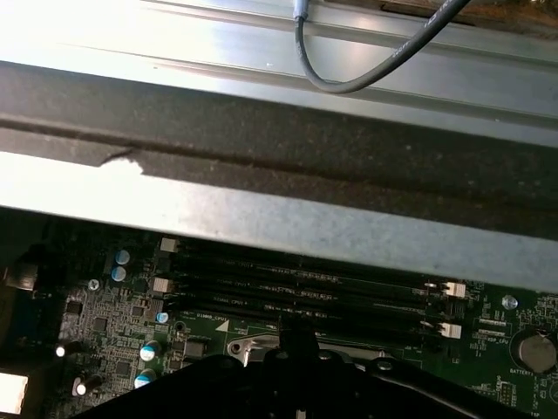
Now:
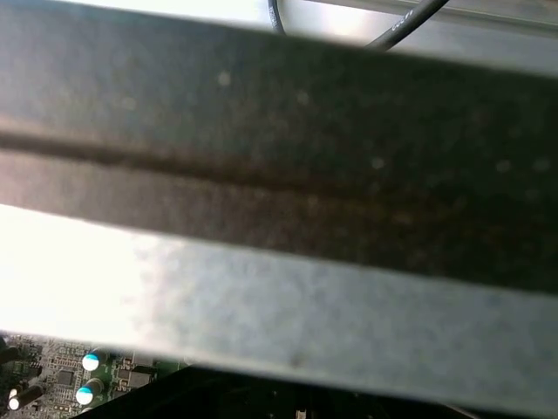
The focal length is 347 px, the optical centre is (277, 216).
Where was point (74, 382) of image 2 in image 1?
[130, 372]
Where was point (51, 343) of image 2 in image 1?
[109, 337]
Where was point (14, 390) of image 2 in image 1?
[78, 378]
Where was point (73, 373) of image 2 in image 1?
[129, 364]
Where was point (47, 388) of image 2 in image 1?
[106, 377]
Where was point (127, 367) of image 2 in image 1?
[177, 358]
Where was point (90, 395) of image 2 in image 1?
[146, 383]
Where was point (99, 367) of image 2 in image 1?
[154, 359]
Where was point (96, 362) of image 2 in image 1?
[152, 353]
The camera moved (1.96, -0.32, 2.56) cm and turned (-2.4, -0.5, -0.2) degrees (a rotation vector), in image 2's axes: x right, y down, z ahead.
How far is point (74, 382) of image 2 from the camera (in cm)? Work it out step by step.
Match in image 1: (130, 372)
Lens distortion: small
Corrected for the turn = (130, 372) rotated by (2.4, 0.5, 0.2) degrees = (136, 354)
Disparity in x = 136 - 74 = 62 px
Pixels from centre = 136 - 277 = -141 px
Depth = (focal length * move right - pixels from centre * move ahead) / disparity = (347 * 1.96 - (-141) * 2.56) / 62 = (680.12 - (-360.96)) / 62 = 1041.08 / 62 = 16.8 cm
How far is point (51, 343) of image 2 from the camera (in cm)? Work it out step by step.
Match in image 1: (109, 337)
Lens distortion: small
Corrected for the turn = (109, 337) rotated by (2.4, 0.5, 0.2) degrees = (115, 320)
Disparity in x = 115 - 51 = 64 px
Pixels from centre = 115 - 277 = -162 px
Depth = (focal length * move right - pixels from centre * move ahead) / disparity = (347 * 1.96 - (-162) * 2.56) / 64 = (680.12 - (-414.72)) / 64 = 1094.84 / 64 = 17.1 cm
